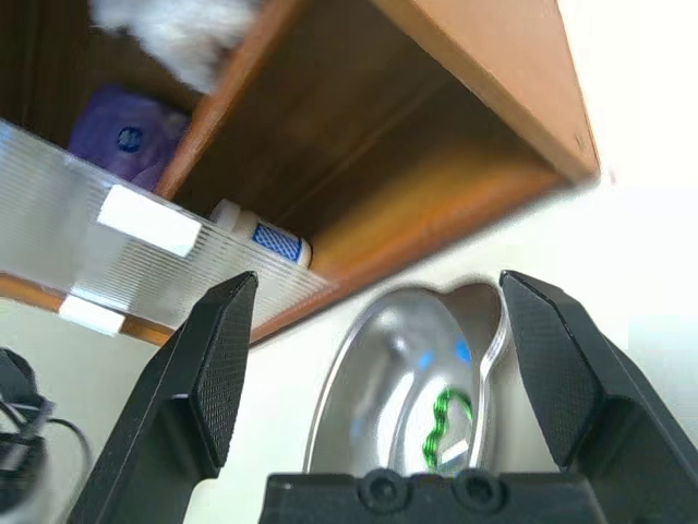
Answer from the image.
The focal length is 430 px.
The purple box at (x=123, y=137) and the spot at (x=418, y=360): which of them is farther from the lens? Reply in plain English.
Of the purple box at (x=123, y=137) and the spot at (x=418, y=360), the one with the larger depth is the purple box at (x=123, y=137).
